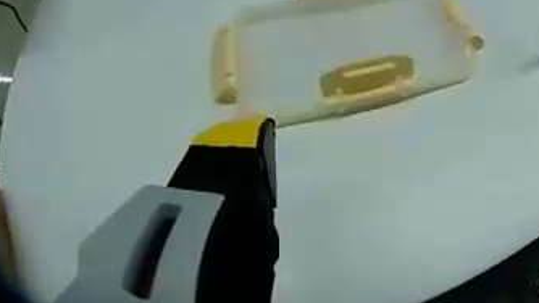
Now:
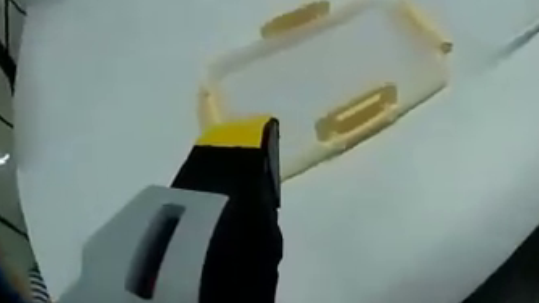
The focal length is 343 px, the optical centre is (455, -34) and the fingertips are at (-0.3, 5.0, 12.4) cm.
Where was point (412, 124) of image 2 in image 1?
[427, 106]
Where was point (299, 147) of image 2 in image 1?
[301, 98]
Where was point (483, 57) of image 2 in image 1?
[514, 61]
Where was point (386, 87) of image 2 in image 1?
[403, 58]
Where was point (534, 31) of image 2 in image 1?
out of view
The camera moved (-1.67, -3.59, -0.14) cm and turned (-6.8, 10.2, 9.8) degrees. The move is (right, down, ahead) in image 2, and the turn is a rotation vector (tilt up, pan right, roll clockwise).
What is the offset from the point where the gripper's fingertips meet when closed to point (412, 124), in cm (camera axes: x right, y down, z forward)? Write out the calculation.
Same point in image 1: (427, 106)
Lens distortion: too large to triangulate
Estimated depth ≈ 21.9 cm
Right of the camera ≈ -3.0 cm
Down from the camera ≈ 11.0 cm
From the fingertips = (right, down, depth) - fingertips = (-3.0, 11.0, 21.9) - (-0.3, 5.0, 12.4) = (-2.7, 6.0, 9.5) cm
Between the fingers? no
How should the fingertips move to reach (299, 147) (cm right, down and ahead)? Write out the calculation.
Same point in image 1: (301, 98)
Lens distortion: too large to triangulate
Estimated depth ≈ 18.7 cm
Right of the camera ≈ -10.4 cm
Down from the camera ≈ 12.0 cm
From the fingertips = (right, down, depth) - fingertips = (-10.4, 12.0, 18.7) - (-0.3, 5.0, 12.4) = (-10.1, 7.0, 6.3) cm
Between the fingers? no
